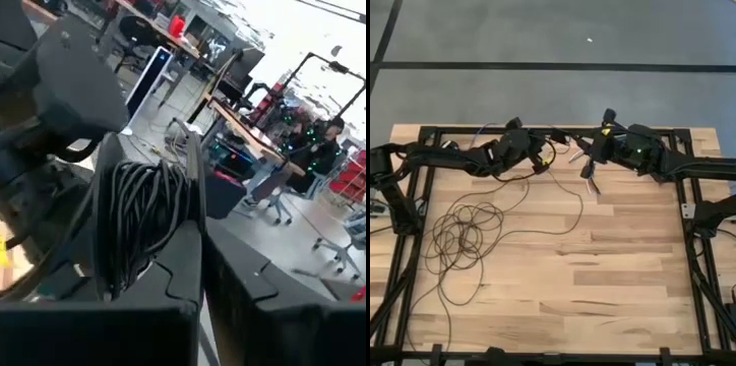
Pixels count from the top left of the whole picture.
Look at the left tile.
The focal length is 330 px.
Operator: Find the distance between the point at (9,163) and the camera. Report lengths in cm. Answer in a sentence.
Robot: The estimated depth of the point at (9,163) from the camera is 22.6 centimetres.
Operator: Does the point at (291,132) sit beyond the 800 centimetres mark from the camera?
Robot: Nope
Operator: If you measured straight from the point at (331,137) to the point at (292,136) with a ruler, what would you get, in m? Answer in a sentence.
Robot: The distance of the point at (331,137) from the point at (292,136) is about 0.375 metres.
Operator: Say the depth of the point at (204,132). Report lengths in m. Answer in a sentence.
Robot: The distance between the lens and the point at (204,132) is 3.678 metres.
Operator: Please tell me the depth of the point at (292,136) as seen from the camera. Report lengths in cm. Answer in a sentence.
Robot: The point at (292,136) has a depth from the camera of 342.4 centimetres.
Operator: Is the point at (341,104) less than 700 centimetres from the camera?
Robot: Yep
